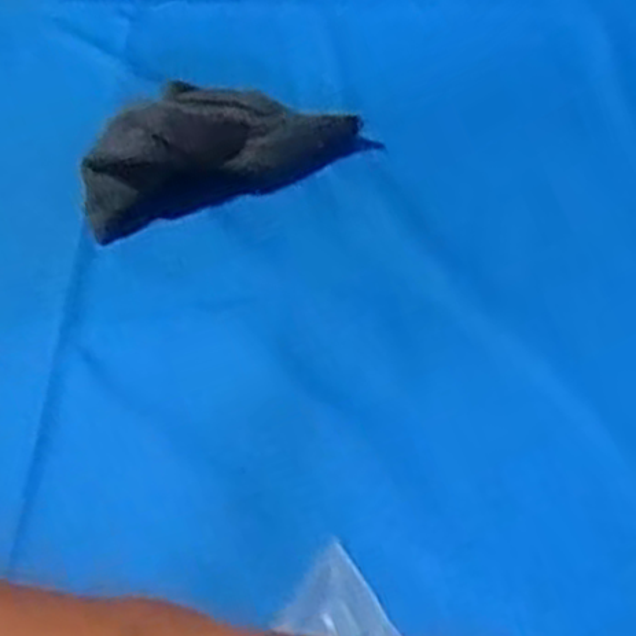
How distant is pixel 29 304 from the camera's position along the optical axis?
49.2cm

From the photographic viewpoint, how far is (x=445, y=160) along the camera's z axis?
0.568 meters

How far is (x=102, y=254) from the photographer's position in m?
0.505

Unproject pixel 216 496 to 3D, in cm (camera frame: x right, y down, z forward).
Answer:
(-4.3, 7.5, 44.9)

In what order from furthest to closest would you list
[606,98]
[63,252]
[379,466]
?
[606,98] → [63,252] → [379,466]

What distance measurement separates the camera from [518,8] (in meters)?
0.575

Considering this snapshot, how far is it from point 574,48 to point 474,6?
65mm

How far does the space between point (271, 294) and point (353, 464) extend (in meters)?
0.090

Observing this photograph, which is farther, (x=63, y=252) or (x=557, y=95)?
(x=557, y=95)

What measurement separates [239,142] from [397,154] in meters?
0.099

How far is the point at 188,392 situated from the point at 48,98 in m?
0.206

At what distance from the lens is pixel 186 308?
49.3 cm

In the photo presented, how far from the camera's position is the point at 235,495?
1.474 feet

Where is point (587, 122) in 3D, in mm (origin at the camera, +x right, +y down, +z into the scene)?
(140, -102, 558)

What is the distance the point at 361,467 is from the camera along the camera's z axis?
455mm

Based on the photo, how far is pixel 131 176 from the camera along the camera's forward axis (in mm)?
501

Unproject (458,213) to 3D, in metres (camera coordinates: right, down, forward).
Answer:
(0.075, -0.056, 0.571)

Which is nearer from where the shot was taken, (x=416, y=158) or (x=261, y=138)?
(x=261, y=138)

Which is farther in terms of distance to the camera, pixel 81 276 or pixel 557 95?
pixel 557 95

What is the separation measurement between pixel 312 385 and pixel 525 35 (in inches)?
9.17

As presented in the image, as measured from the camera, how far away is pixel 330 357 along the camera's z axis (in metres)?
0.471

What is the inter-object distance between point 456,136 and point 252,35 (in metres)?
0.128

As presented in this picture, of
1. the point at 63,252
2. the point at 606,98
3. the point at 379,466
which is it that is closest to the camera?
the point at 379,466
